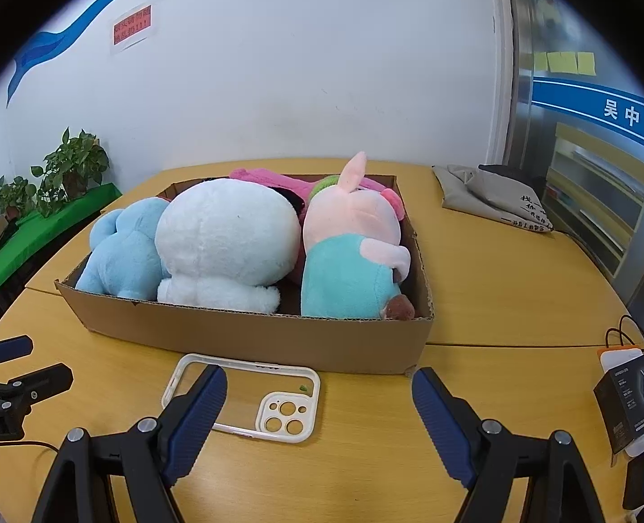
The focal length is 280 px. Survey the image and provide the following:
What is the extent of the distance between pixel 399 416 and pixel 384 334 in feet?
0.262

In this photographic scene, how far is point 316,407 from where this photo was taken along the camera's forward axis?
21.0 centimetres

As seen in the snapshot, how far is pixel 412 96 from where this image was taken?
75.4cm

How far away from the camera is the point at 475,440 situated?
59mm

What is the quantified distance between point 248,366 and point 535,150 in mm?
1020

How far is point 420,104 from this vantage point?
0.766m

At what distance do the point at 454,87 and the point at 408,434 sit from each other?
96.0cm

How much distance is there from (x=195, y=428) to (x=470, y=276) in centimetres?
39.6

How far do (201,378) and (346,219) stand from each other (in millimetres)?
182

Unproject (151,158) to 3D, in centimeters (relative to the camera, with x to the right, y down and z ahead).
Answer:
(-72.6, -46.8, 97.5)

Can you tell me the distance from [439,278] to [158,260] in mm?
371

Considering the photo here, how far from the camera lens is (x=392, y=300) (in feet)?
0.669

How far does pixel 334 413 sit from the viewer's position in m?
0.211

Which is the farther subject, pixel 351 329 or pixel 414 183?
pixel 414 183

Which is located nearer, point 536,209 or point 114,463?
point 114,463

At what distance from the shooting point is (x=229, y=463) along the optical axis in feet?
0.555

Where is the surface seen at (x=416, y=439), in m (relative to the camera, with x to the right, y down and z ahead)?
(0.080, 0.145, 0.186)

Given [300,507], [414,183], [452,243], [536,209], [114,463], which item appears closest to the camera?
[114,463]

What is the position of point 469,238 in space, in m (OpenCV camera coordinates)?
(0.272, -0.049, 0.463)

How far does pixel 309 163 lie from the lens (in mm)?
865

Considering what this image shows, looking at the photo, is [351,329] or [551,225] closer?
[351,329]

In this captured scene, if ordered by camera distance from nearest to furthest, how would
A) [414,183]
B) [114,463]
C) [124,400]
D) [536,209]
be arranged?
[114,463] → [124,400] → [536,209] → [414,183]

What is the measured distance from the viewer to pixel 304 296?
23.7cm
